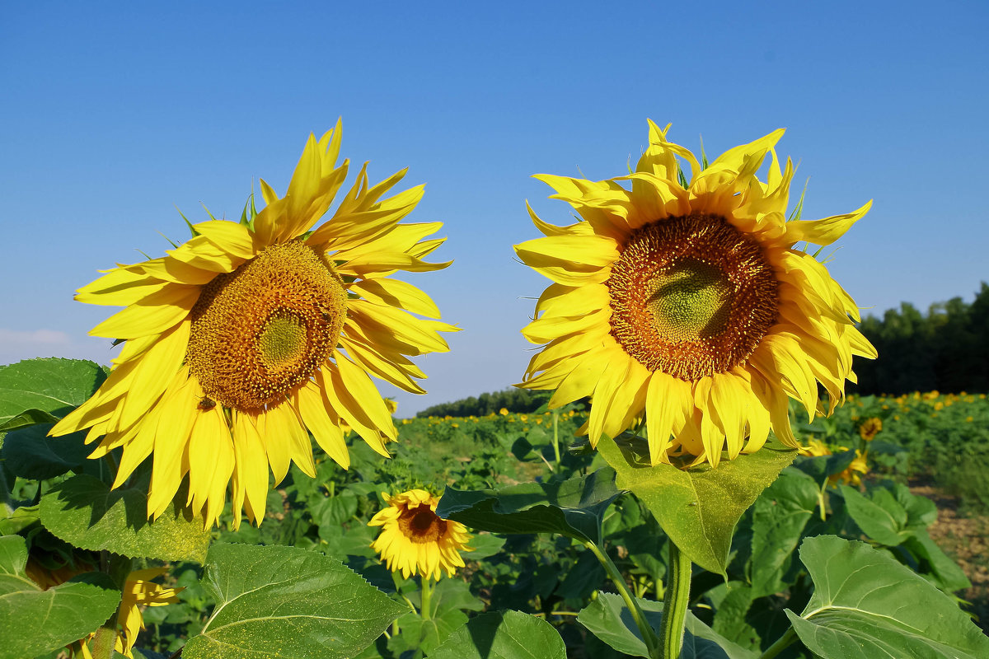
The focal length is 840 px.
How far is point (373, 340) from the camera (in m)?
0.60
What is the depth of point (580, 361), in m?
0.59
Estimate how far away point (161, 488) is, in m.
0.51
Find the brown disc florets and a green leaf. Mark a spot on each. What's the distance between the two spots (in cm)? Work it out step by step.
Brown disc florets: at (691, 296), depth ≈ 63.3 cm
Green leaf: at (696, 493), depth ≈ 49.3 cm
Gap across the image ≈ 12.5 cm
Depth gap = 63.3 − 49.3 = 14.0 cm
Distance = √(gap across the image² + depth gap²) = √(12.5² + 14.0²) = 18.8 cm
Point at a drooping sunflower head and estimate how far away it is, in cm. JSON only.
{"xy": [263, 338], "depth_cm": 56.1}
